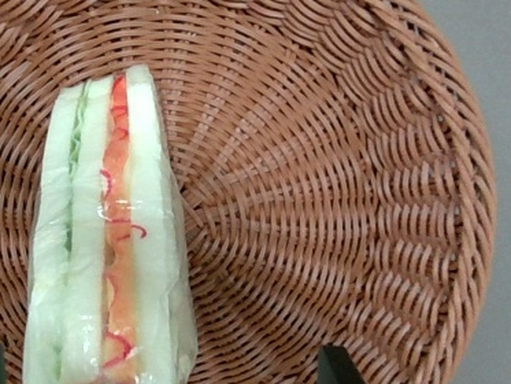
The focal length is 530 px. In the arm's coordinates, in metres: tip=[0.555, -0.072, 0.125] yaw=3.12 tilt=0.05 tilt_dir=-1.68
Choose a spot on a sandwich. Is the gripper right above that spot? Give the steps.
Sandwich: at (104, 274)
Going straight down, the gripper lands at: (167, 341)
Error right in the picture ≈ -0.022 m
Error up in the picture ≈ 0.019 m
Picture right, in the arm's axes = (cos(yaw), sin(yaw)) = (cos(3.12), sin(3.12)) = (-1.000, 0.022)
Picture up, in the arm's axes = (-sin(yaw), cos(yaw)) = (-0.022, -1.000)
Move = error right * picture right + error up * picture up = -0.022 * (-1.000, 0.022) + 0.019 * (-0.022, -1.000) = (0.022, -0.019) m
New position = tip + move = (0.555, -0.072) + (0.022, -0.019) = (0.577, -0.091) m
Length of the move = sqrt(0.022^2 + (-0.019)^2) = 0.029 m
Lined up (within 0.02 m)? 0.029 >= 0.02, so no
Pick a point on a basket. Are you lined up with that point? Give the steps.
Basket: at (337, 122)
Going straight down, the gripper lands at: (167, 341)
Error right in the picture ≈ 0.081 m
Error up in the picture ≈ 0.070 m
Picture right, in the arm's axes = (cos(yaw), sin(yaw)) = (cos(3.12), sin(3.12)) = (-1.000, 0.022)
Picture up, in the arm's axes = (-sin(yaw), cos(yaw)) = (-0.022, -1.000)
Move = error right * picture right + error up * picture up = 0.081 * (-1.000, 0.022) + 0.070 * (-0.022, -1.000) = (-0.083, -0.068) m
New position = tip + move = (0.555, -0.072) + (-0.083, -0.068) = (0.472, -0.140) m
Length of the move = sqrt((-0.083)^2 + (-0.068)^2) = 0.107 m
Lined up (within 0.02 m)? 0.107 >= 0.02, so no
